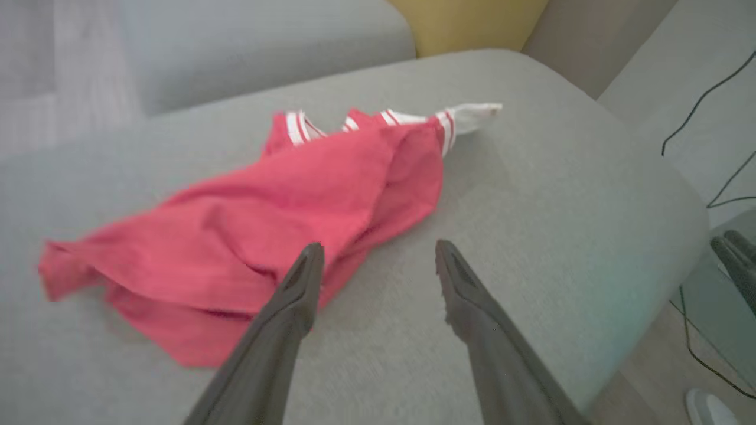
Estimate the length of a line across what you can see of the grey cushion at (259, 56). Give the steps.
True span ~ 56.1 cm
Edge pixels: (128, 56), (413, 56)
Apparent span = 413 - 128 = 285 px
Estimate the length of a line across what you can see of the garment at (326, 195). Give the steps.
True span ~ 27.9 cm
Edge pixels: (118, 312), (445, 129)
Apparent span = sqrt((445 - 118)**2 + (312 - 129)**2) = 375 px
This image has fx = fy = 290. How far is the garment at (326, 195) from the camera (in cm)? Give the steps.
Depth = focal length * true span / apparent span = 290 * 27.9 / 375 = 21.6 cm
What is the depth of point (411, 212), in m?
0.26
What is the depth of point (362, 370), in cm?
21.2
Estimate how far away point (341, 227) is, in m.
0.21
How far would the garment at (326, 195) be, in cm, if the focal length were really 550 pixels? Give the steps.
Depth = focal length * true span / apparent span = 550 * 27.9 / 375 = 40.9 cm
